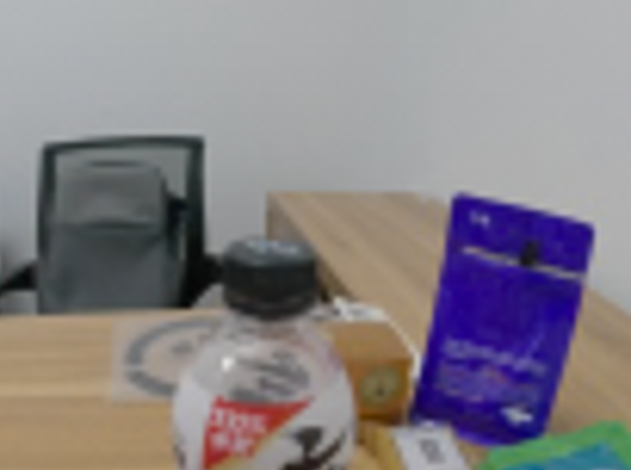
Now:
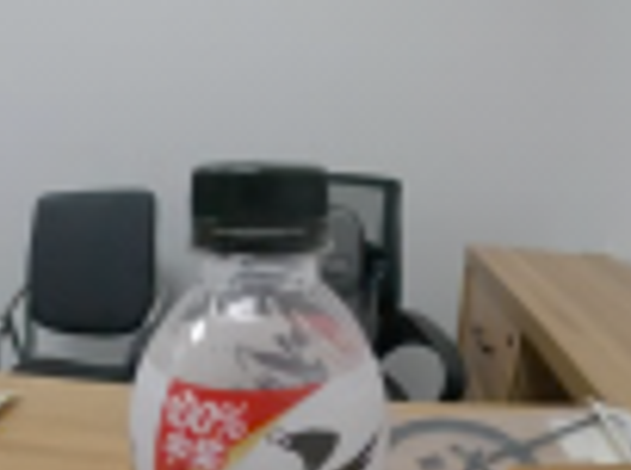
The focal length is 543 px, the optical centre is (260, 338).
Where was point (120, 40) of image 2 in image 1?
out of view
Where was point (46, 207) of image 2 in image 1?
out of view
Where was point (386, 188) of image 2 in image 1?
[191, 146]
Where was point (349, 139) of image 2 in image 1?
[164, 104]
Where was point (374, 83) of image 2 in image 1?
[187, 52]
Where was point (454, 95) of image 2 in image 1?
[263, 58]
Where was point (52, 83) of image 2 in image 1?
out of view
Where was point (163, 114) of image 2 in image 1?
out of view
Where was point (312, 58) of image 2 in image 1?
[130, 33]
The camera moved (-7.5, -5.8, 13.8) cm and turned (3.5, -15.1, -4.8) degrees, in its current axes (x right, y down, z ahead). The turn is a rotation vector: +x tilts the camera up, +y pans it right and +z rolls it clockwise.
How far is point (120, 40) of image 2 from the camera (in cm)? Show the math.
Same point in image 1: out of view, so can't triangulate
Estimated depth ~ 139.7 cm
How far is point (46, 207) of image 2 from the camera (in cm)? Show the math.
Same point in image 1: out of view, so can't triangulate
Estimated depth ~ 137.8 cm
